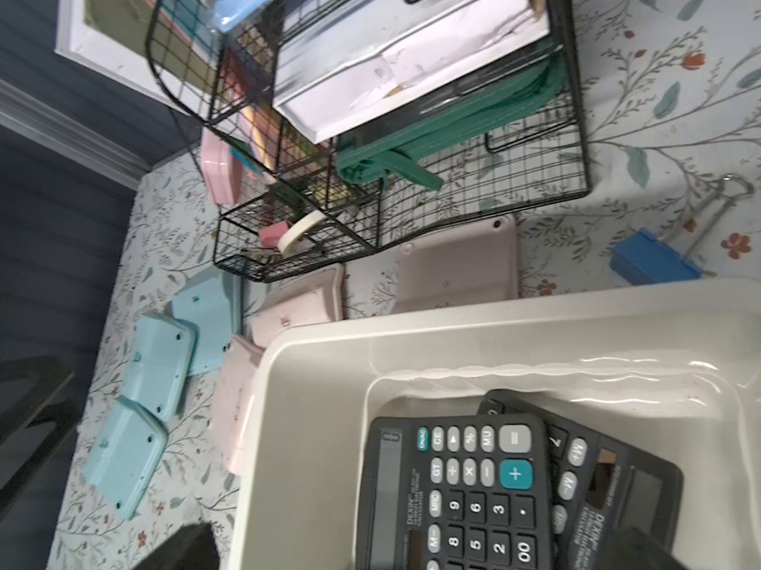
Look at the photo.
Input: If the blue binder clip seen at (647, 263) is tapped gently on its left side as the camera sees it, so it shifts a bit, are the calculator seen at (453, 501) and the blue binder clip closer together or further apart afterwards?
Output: further apart
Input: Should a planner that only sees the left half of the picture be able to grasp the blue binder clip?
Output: no
